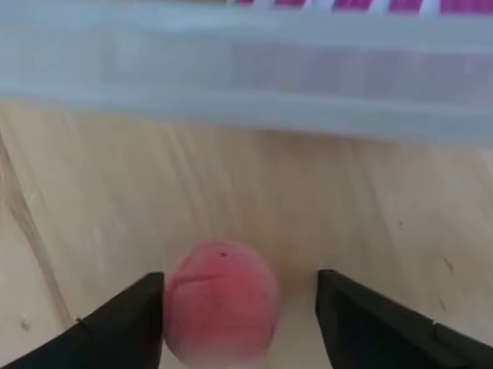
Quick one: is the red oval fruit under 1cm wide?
no
